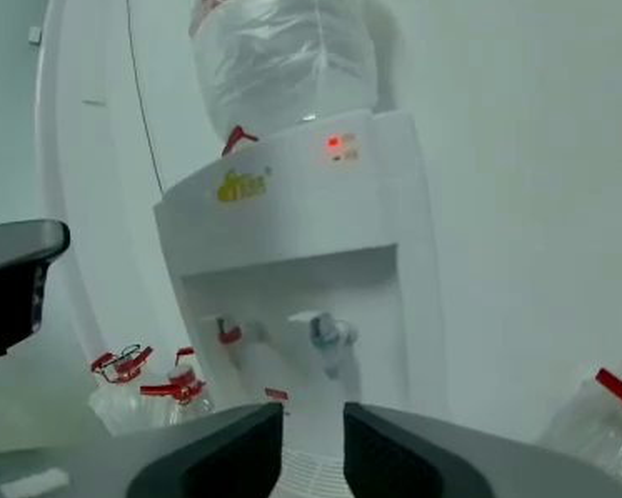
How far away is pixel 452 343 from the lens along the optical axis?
0.42m

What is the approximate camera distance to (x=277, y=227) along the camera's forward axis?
0.21 metres

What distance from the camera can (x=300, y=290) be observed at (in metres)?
0.25

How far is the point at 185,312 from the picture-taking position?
292 millimetres

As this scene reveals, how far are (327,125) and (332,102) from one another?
0.09 m

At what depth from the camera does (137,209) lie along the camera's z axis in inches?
29.54

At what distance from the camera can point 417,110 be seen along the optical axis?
1.301ft

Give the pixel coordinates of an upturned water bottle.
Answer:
[277, 5]

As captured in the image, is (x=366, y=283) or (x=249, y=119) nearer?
(x=366, y=283)

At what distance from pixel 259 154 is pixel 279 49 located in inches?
5.31

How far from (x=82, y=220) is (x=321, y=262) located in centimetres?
87.7

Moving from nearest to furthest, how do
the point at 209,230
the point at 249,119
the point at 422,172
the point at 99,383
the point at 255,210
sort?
the point at 422,172, the point at 255,210, the point at 209,230, the point at 249,119, the point at 99,383

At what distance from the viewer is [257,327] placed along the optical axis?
286mm

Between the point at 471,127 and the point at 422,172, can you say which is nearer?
the point at 422,172

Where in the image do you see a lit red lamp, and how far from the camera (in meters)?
(332, 140), 0.184 meters

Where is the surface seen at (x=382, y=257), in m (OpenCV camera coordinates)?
(0.059, 0.006, 0.205)

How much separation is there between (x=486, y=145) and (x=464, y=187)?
0.264 ft

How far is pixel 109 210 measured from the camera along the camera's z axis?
2.432ft

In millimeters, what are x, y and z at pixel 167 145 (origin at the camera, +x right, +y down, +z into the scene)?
(-403, -301, 641)
